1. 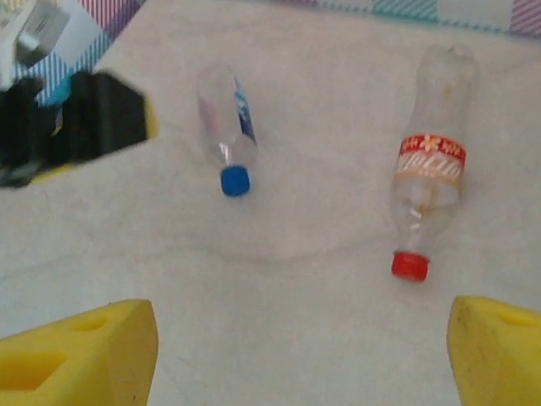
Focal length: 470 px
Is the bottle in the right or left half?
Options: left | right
right
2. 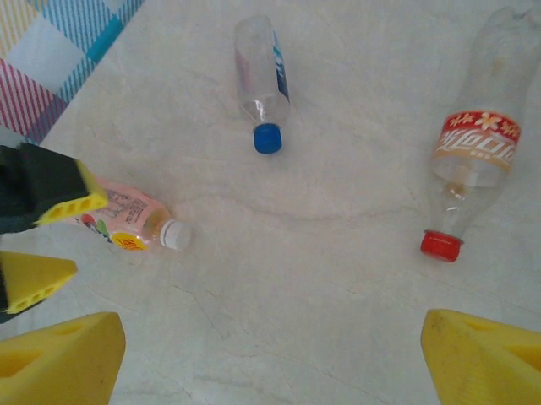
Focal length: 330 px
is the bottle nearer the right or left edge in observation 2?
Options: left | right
right
